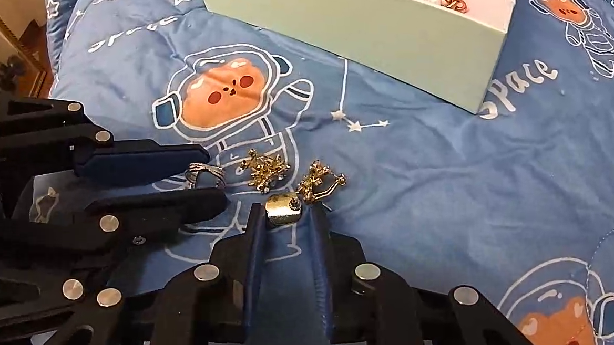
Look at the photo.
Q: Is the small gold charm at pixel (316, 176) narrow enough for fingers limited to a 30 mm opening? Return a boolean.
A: True
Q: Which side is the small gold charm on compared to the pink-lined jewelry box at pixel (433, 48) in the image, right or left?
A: Left
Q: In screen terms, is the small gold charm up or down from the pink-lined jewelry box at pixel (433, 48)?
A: Down
